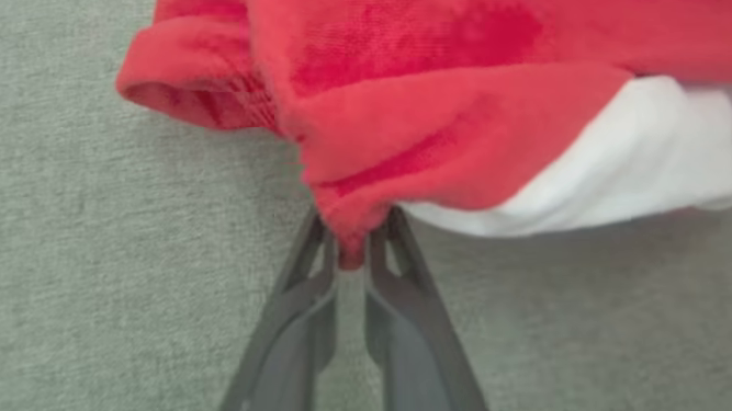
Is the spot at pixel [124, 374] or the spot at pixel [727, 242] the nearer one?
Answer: The spot at pixel [124, 374].
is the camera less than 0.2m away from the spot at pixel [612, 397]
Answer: Yes.
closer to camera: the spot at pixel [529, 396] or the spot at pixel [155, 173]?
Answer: The spot at pixel [529, 396].
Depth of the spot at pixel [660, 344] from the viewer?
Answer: 0.14m.
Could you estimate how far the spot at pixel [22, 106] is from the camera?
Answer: 0.16m.
